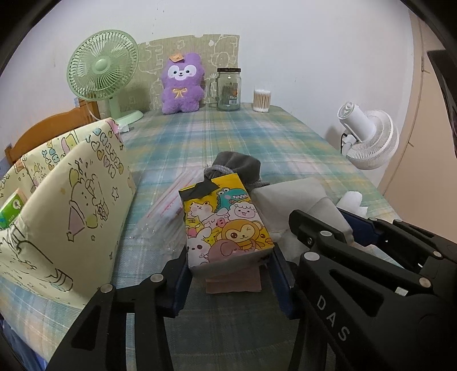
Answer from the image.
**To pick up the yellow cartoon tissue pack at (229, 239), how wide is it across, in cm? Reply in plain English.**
Roughly 4.7 cm.

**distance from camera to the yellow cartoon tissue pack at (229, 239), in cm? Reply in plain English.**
Depth: 10.0 cm.

